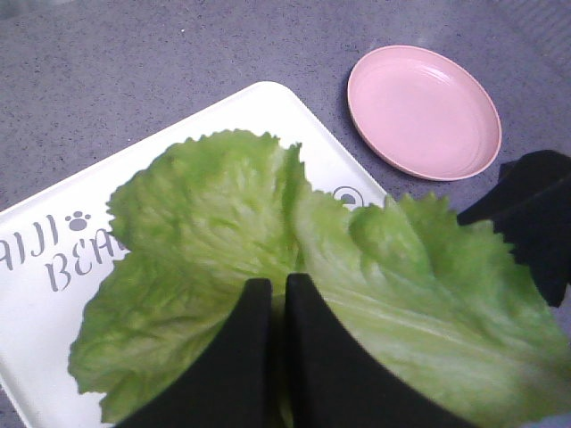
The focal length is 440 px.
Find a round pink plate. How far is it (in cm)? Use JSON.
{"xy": [421, 111], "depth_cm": 55.4}
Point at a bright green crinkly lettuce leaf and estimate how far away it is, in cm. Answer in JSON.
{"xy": [431, 292], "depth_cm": 13.2}
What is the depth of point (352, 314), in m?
0.124
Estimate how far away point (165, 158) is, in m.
0.146
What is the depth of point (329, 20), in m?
0.605
